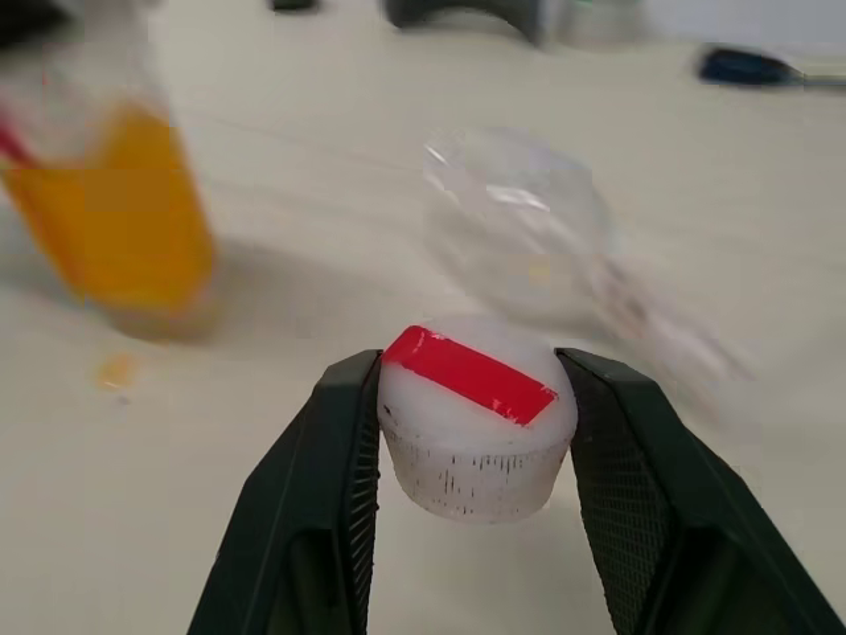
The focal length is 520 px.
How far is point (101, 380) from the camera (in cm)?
21.1
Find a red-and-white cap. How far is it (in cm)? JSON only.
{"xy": [472, 421], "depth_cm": 7.8}
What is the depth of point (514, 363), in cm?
8.4
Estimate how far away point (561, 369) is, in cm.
8.8
